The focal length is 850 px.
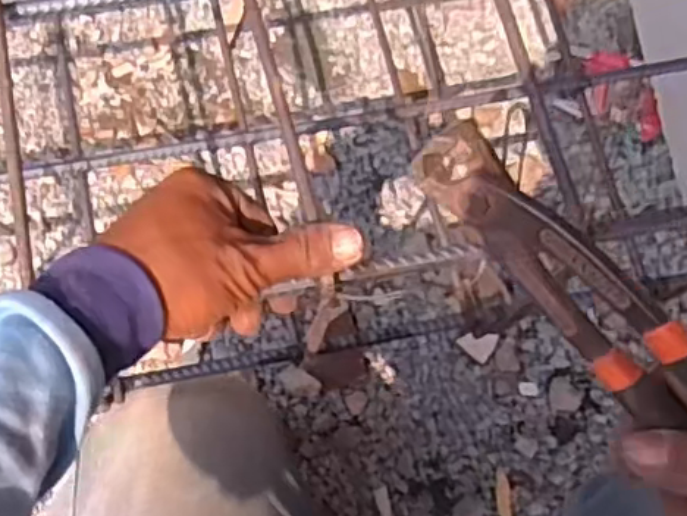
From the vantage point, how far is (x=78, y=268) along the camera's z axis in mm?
325

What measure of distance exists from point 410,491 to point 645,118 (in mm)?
443

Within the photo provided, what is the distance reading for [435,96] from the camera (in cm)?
87.4

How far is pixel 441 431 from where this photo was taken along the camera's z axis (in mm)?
788

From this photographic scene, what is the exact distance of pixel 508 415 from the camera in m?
0.794

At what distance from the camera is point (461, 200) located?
0.315 metres

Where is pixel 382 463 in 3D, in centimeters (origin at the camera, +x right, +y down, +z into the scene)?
(3.2, 18.5, 77.5)

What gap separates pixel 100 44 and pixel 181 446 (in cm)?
49.3

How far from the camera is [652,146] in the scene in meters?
0.893

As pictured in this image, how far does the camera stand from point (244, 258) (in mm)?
372

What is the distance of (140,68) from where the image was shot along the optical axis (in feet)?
2.818

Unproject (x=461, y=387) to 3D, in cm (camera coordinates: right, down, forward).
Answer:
(10.4, 11.8, 79.9)

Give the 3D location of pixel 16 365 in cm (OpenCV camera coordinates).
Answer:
(-11.8, 3.9, 29.1)

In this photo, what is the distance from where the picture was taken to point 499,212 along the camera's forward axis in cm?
31.1
